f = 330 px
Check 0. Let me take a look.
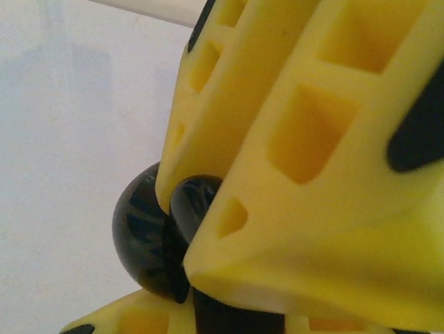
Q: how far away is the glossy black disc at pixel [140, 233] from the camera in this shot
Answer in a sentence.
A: The glossy black disc at pixel [140, 233] sits 65 mm from the camera.
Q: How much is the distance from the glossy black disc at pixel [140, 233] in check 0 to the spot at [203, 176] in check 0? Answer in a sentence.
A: The vector from the glossy black disc at pixel [140, 233] in check 0 to the spot at [203, 176] in check 0 has a length of 18 mm.
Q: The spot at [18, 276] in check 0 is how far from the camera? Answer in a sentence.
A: The distance from the camera to the spot at [18, 276] in check 0 is 196 mm.
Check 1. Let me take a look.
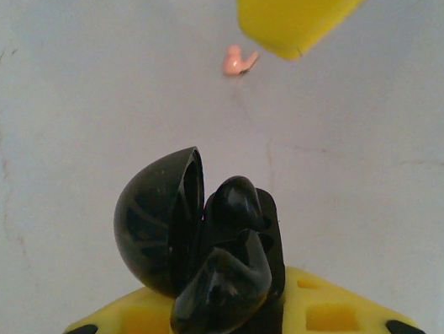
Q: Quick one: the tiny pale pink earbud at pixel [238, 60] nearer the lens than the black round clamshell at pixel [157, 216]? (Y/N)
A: N.
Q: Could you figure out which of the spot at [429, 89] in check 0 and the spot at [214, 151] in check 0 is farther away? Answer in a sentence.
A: From the camera's viewpoint, the farther of the spot at [429, 89] in check 0 and the spot at [214, 151] in check 0 is the spot at [214, 151] in check 0.
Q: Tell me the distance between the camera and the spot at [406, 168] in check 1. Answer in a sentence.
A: Along the camera's viewing axis, the spot at [406, 168] in check 1 is 193 mm out.
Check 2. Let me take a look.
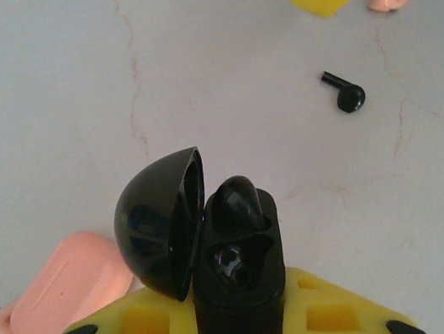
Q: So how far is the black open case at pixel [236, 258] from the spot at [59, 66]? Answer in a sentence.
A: Between the black open case at pixel [236, 258] and the spot at [59, 66], the distance is 232 mm.
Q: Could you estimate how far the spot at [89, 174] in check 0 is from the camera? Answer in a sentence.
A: The camera sees the spot at [89, 174] in check 0 at a depth of 273 mm.
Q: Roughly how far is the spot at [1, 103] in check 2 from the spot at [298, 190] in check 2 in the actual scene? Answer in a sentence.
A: Taking depth into account, the spot at [1, 103] in check 2 and the spot at [298, 190] in check 2 are 218 mm apart.
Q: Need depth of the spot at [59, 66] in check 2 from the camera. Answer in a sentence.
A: The spot at [59, 66] in check 2 appears at a camera distance of 248 mm.
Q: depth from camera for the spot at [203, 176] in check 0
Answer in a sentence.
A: By my estimate, the spot at [203, 176] in check 0 is 60 mm from the camera.
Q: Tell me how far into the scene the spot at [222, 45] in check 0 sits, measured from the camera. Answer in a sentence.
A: By my estimate, the spot at [222, 45] in check 0 is 63 mm from the camera.
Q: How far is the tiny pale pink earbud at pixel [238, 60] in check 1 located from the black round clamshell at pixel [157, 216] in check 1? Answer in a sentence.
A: The tiny pale pink earbud at pixel [238, 60] in check 1 and the black round clamshell at pixel [157, 216] in check 1 are 202 mm apart.
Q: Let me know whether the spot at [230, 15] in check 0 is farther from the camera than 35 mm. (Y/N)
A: Y.
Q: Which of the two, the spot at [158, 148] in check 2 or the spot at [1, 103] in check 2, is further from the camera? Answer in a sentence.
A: From the camera's viewpoint, the farther of the spot at [158, 148] in check 2 and the spot at [1, 103] in check 2 is the spot at [1, 103] in check 2.
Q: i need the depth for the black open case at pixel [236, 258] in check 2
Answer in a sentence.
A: Along the camera's viewing axis, the black open case at pixel [236, 258] in check 2 is 77 mm out.
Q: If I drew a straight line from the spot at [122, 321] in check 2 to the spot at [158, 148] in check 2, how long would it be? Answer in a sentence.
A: The distance separating the spot at [122, 321] in check 2 and the spot at [158, 148] in check 2 is roughly 149 mm.
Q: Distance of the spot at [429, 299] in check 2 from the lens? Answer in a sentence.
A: The spot at [429, 299] in check 2 sits 152 mm from the camera.
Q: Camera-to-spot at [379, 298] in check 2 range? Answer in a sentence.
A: The camera depth at the spot at [379, 298] in check 2 is 156 mm.
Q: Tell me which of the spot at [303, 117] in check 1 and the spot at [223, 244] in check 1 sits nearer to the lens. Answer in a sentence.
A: Looking at the spot at [303, 117] in check 1 and the spot at [223, 244] in check 1, what sits nearer the lens is the spot at [223, 244] in check 1.
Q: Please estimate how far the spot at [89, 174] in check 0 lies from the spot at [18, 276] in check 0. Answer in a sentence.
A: As the crow flies, the spot at [89, 174] in check 0 to the spot at [18, 276] in check 0 is 96 mm.
